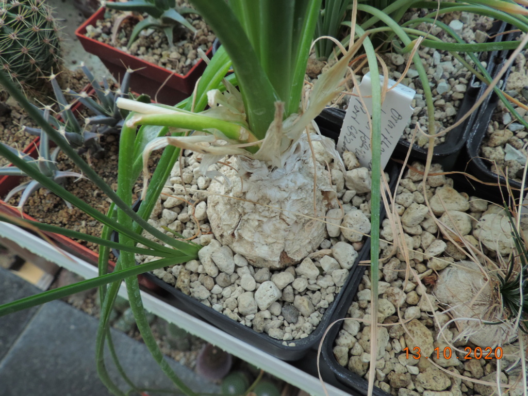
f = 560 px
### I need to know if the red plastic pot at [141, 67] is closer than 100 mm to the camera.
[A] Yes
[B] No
B

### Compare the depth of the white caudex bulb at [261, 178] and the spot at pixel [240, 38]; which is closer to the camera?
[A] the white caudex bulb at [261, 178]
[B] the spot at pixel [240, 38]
B

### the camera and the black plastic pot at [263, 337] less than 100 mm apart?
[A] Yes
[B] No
B

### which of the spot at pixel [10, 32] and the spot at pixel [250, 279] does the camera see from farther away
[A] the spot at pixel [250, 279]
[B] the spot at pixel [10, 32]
B

